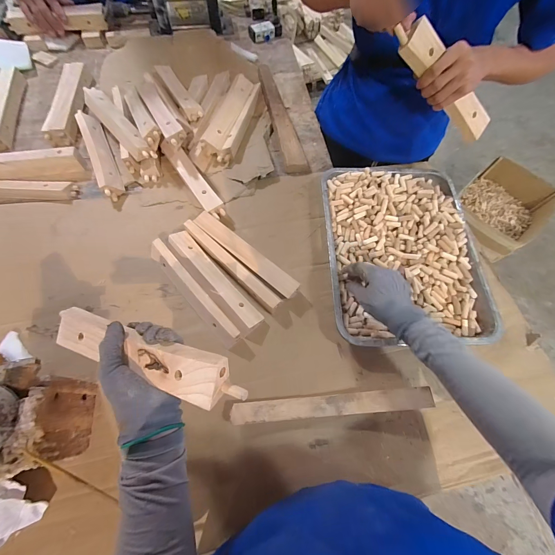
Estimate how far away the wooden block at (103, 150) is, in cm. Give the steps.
Edge pixels: (81, 111), (114, 202)
Actual size ≈ 22.1 cm
Apparent size = √((114 - 81)² + (202 - 111)²) = 97 px
Focal length ≈ 280 px
Depth = focal length · actual size / apparent size = 280 · 22.1 / 97 = 63.8 cm
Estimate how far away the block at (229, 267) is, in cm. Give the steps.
Edge pixels: (184, 223), (276, 307)
Actual size ≈ 24.2 cm
Apparent size = √((276 - 184)² + (307 - 223)²) = 125 px
Depth = focal length · actual size / apparent size = 280 · 24.2 / 125 = 54.2 cm
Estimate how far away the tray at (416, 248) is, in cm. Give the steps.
Edge pixels: (399, 166), (399, 344)
Actual size ≈ 35.3 cm
Apparent size = 344 - 166 = 178 px
Depth = focal length · actual size / apparent size = 280 · 35.3 / 178 = 55.5 cm
